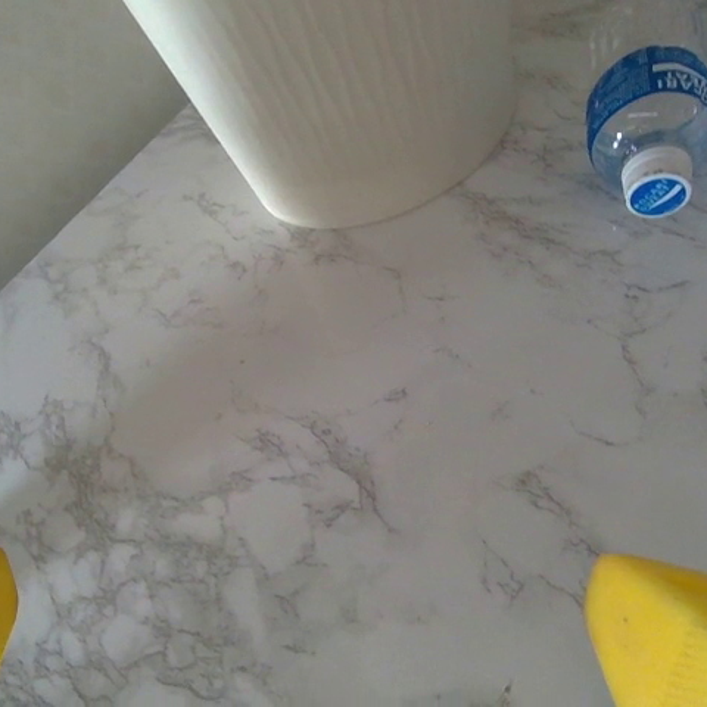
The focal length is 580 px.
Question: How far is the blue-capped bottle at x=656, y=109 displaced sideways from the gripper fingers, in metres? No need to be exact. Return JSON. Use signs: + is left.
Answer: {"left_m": -0.18}

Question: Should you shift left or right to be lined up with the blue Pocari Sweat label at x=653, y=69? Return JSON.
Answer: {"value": "right"}

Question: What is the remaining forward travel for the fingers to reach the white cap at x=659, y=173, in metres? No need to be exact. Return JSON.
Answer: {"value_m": 0.23}

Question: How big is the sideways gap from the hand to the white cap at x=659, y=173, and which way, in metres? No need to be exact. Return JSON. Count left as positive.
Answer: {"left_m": -0.18}

